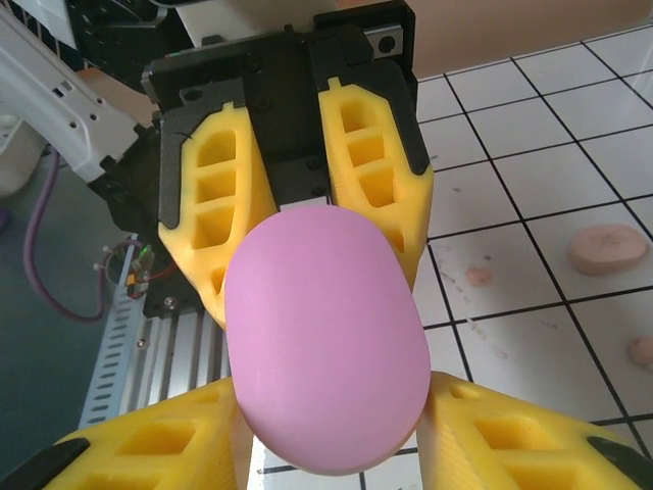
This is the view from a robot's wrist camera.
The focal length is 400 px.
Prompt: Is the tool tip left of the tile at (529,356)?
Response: yes

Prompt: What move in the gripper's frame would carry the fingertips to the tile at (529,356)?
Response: right by 16.7 centimetres, then down by 15.7 centimetres, then forward by 19.2 centimetres

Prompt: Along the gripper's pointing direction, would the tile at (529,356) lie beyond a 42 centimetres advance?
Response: no

